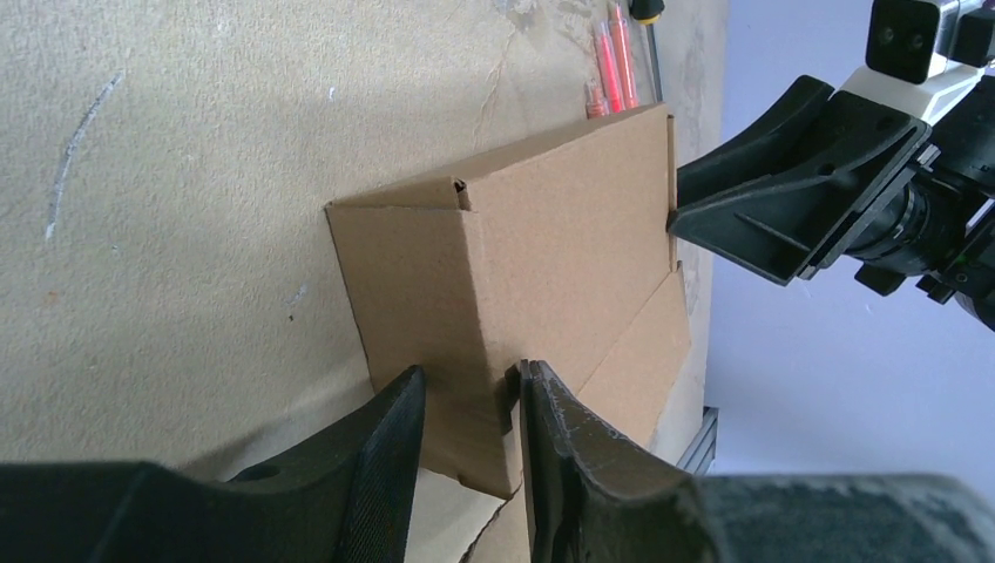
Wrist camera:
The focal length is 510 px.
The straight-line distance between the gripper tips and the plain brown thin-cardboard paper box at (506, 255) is 1.4 in.
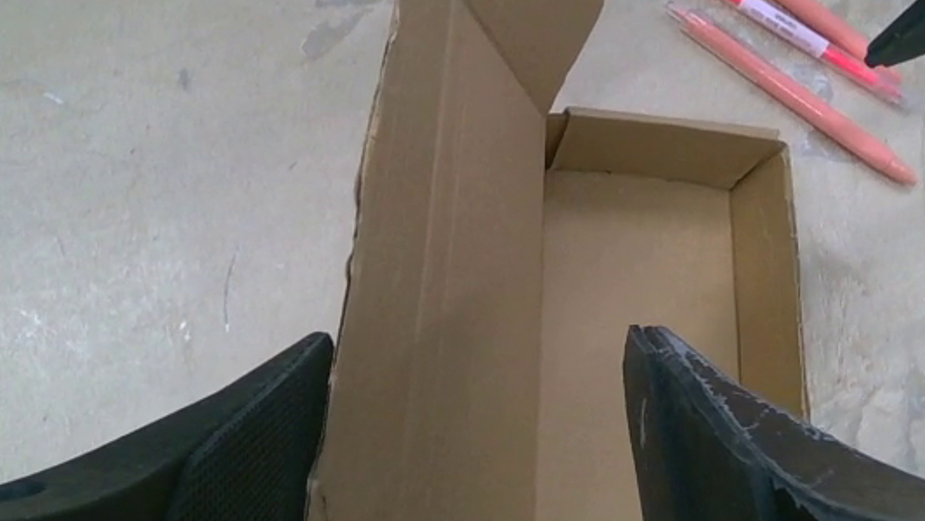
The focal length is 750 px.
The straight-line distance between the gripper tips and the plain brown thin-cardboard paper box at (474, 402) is 2.5 in.
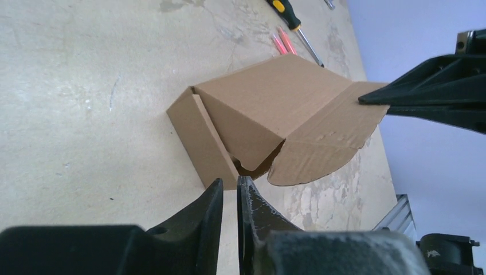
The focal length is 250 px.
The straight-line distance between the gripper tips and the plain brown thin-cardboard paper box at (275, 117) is 2.8 in.
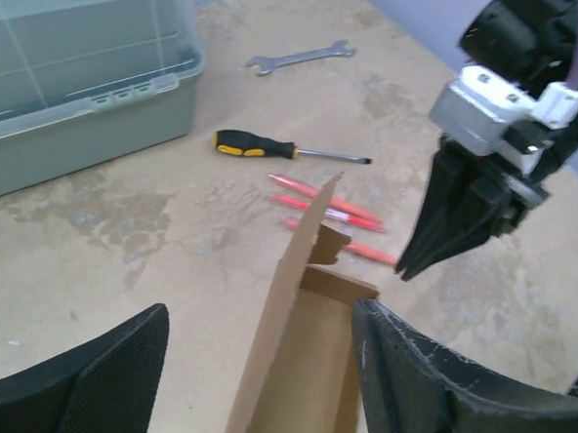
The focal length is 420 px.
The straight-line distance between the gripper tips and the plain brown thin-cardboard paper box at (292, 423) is 10.9 in.
